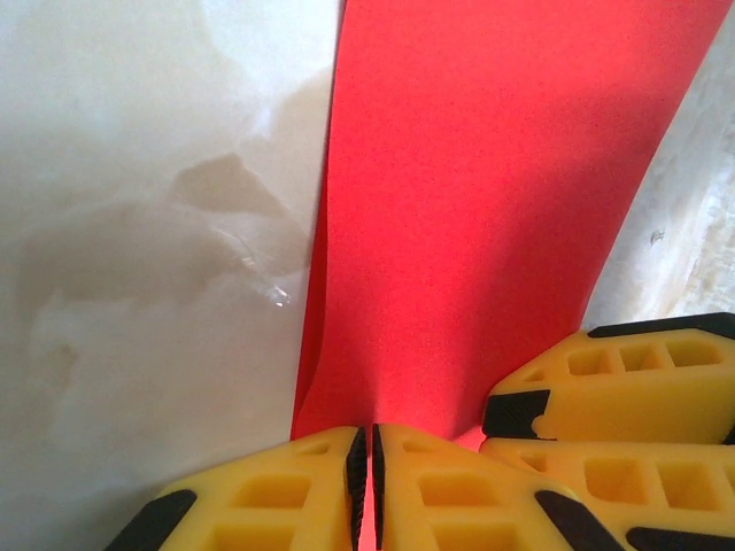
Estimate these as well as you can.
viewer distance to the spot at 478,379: 5 in
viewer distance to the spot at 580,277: 5 in
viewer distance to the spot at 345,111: 3 in
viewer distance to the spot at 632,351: 5 in
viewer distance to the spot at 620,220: 6 in
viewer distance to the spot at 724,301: 12 in
